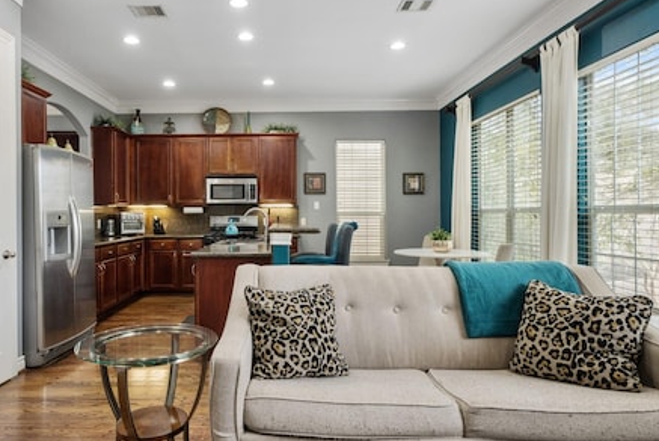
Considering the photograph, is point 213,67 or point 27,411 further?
point 213,67

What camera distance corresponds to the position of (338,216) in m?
6.79

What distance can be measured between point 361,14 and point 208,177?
11.2ft

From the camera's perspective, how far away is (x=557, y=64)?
3.83 meters

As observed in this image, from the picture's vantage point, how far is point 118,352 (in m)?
1.63

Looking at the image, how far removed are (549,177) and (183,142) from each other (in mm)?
4664

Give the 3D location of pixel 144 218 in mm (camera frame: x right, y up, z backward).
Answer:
(-2753, 34, -6339)

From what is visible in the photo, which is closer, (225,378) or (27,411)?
(225,378)

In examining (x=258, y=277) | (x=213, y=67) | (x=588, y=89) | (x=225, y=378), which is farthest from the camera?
(x=213, y=67)

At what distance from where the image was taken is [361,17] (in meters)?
3.87

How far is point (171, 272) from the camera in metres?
6.20

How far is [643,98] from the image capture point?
312 cm

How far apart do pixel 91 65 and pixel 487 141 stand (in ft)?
15.0

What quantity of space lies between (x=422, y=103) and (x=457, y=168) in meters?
1.40

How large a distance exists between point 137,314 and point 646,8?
5.26 metres

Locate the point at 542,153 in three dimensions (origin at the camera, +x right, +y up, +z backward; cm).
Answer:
(174, 56, -400)

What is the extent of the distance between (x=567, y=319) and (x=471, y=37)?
129 inches

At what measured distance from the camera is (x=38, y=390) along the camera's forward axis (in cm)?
273

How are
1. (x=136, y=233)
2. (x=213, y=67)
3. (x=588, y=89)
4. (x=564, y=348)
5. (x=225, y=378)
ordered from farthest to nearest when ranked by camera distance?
1. (x=136, y=233)
2. (x=213, y=67)
3. (x=588, y=89)
4. (x=564, y=348)
5. (x=225, y=378)

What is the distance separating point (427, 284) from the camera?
93.4 inches

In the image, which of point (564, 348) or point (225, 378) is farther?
point (564, 348)

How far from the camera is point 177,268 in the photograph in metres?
6.20

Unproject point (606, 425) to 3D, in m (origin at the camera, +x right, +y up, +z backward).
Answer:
(0.97, -0.72, -1.71)
